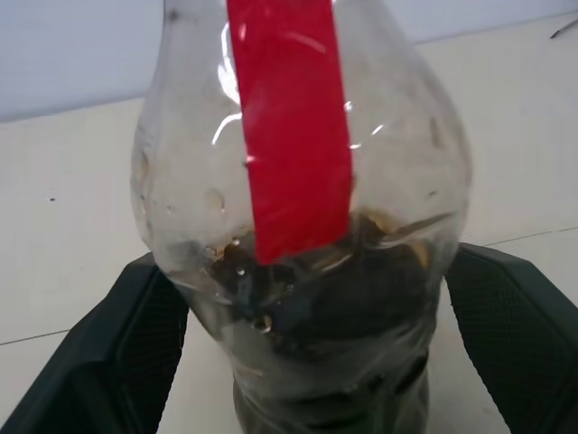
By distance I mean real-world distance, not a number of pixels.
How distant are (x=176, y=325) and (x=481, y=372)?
69 mm

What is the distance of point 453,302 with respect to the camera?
9.0 centimetres

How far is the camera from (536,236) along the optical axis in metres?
0.18

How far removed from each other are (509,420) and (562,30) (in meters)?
0.55

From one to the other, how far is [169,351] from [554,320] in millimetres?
73

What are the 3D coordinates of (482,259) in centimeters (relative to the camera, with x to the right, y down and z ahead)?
(4.4, 0.9, 8.0)

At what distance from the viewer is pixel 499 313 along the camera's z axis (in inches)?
2.89

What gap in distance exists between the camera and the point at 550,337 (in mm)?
61

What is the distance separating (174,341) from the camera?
77 mm

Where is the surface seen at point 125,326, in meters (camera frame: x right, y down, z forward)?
(-0.028, 0.019, 0.061)

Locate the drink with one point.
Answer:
[326, 325]

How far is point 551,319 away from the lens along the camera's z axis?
0.202 feet

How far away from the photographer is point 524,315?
6.7 cm

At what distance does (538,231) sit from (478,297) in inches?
5.23

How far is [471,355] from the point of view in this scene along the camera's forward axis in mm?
82
